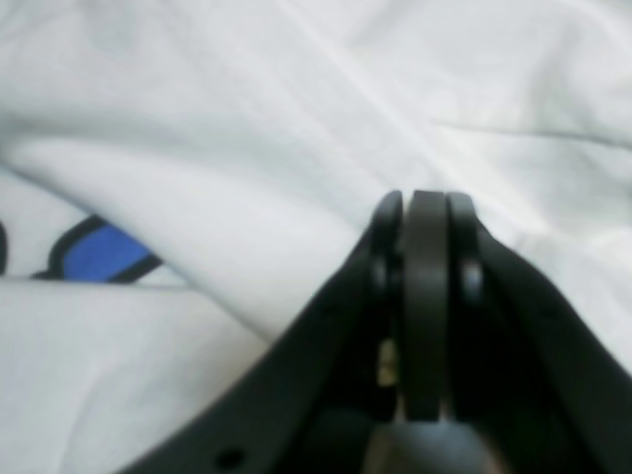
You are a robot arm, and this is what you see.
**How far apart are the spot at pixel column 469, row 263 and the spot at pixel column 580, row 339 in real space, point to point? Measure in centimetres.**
2.6 cm.

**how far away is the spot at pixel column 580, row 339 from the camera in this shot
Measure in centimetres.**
7.0 cm.

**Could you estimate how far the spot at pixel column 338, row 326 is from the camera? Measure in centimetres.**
8.1 cm.

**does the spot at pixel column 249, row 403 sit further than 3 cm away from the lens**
Yes.

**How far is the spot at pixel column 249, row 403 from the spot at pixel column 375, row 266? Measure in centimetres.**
3.4 cm.

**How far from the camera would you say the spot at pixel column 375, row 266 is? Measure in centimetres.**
9.3 cm.

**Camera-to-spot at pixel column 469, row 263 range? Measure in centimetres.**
9.1 cm.

